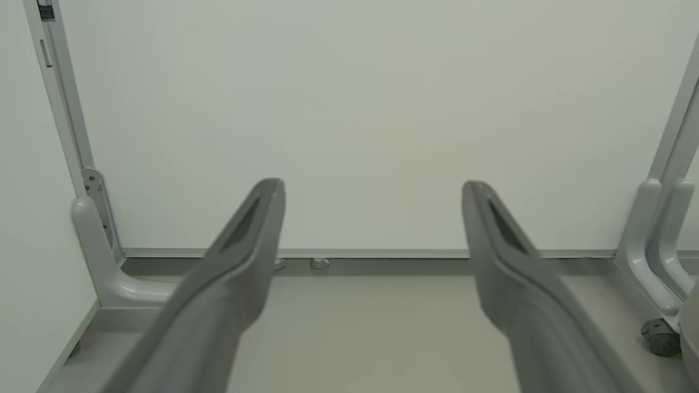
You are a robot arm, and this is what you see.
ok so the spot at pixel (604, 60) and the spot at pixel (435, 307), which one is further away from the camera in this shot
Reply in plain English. The spot at pixel (435, 307) lies farther out.
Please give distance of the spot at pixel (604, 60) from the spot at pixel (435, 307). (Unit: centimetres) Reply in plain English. Roughly 50.0 cm.
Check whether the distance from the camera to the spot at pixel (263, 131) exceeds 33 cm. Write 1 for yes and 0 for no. 1
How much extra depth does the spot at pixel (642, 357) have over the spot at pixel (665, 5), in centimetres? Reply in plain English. 9.8 cm.
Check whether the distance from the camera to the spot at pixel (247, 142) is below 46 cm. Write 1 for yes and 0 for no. 0
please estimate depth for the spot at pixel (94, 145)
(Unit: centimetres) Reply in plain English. Around 70.2 cm.
